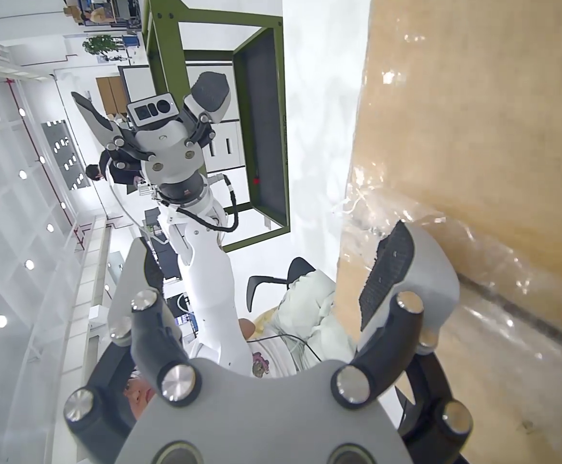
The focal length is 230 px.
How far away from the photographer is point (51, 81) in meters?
4.569

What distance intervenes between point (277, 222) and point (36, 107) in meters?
7.463

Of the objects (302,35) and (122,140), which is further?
(302,35)

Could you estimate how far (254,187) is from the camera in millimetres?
1060

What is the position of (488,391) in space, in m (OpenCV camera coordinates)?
(0.103, 0.079, 0.105)

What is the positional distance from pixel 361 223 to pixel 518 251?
0.076 meters

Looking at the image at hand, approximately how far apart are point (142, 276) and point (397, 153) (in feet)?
0.413

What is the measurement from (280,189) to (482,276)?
0.827 metres

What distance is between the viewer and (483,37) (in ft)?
0.213

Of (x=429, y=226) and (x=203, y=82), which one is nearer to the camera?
(x=429, y=226)

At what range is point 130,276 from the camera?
9.2cm

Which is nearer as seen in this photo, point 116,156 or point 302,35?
point 116,156

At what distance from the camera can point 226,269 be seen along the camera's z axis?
15.64 inches

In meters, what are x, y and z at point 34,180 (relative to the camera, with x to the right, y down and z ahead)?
(-6.088, -1.258, 5.137)

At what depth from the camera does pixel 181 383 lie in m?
0.056

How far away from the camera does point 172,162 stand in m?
0.253

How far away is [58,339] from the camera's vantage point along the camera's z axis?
15.883 feet

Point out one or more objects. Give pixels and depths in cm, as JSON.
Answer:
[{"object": "box", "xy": [480, 100], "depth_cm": 7.3}]
